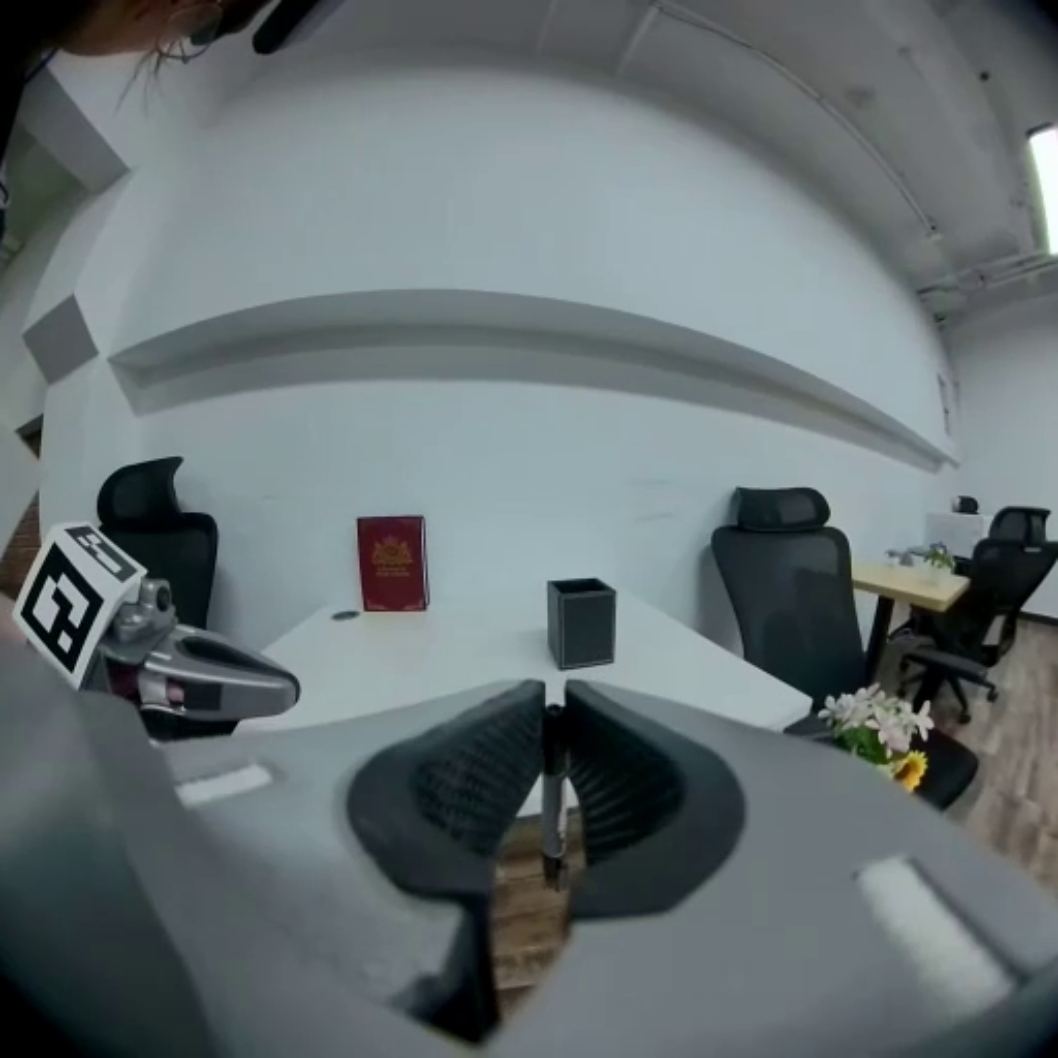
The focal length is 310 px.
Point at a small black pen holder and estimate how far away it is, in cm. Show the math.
Position in the image: (583, 608)
Opposite edges: (548, 624), (614, 624)
Size in the image = 614 - 548 = 66 px
True size: about 9.6 cm
Depth = focal length * true size / size in the image = 310 * 9.6 / 66 = 45.1 cm
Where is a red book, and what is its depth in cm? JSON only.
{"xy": [391, 546], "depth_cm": 66.3}
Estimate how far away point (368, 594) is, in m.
0.66
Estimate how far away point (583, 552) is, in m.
0.86
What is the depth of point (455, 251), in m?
0.56
